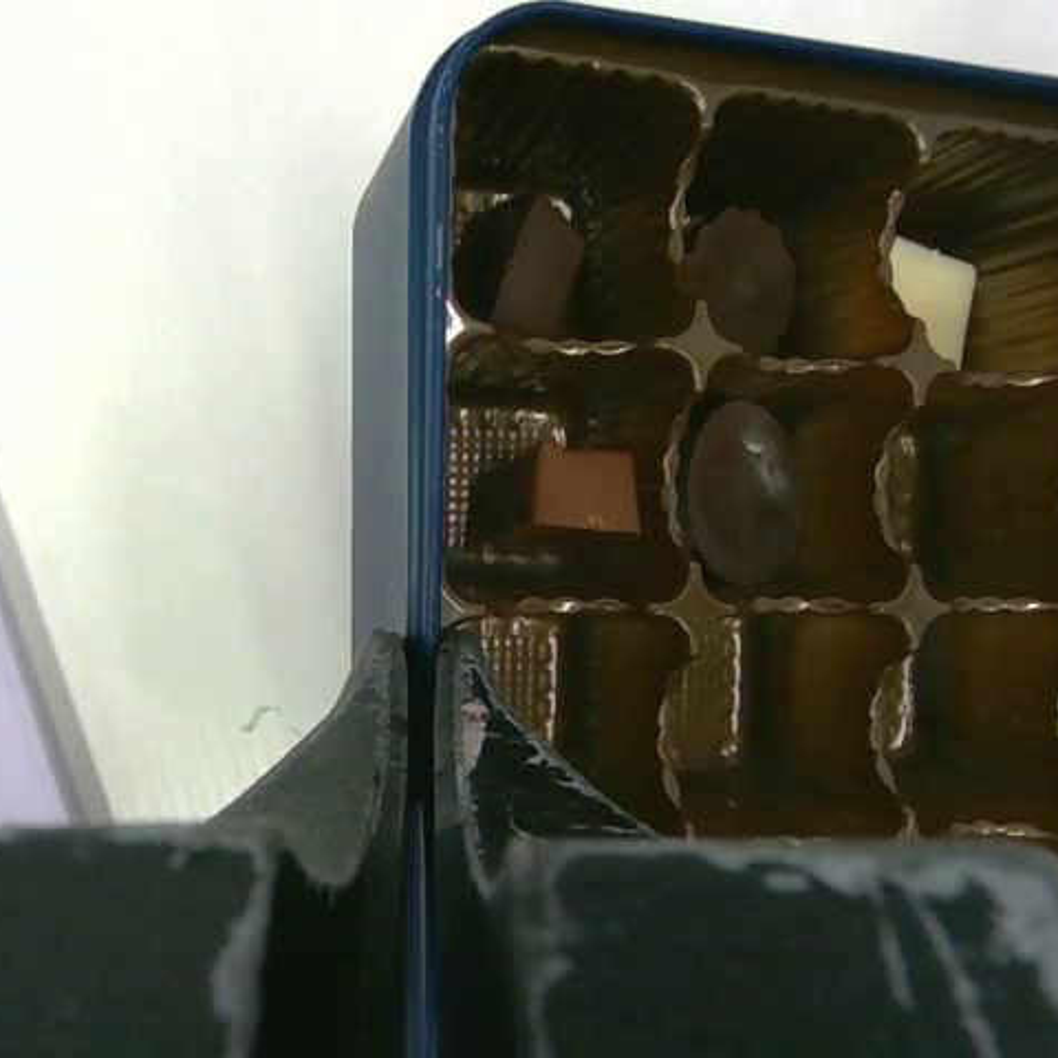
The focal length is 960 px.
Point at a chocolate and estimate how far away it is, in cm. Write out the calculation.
Location: (739, 468)
Endpoints: (743, 402), (743, 585)
Span in pixels = 585 − 402 = 183 px
Actual span ≈ 3.8 cm
Distance from the camera = focal length × actual span ÷ span in pixels = 960 × 3.8 ÷ 183 = 19.9 cm
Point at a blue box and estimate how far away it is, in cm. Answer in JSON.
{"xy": [1039, 109], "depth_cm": 17.3}
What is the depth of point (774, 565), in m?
0.195
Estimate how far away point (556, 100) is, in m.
0.171
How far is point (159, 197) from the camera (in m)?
0.299
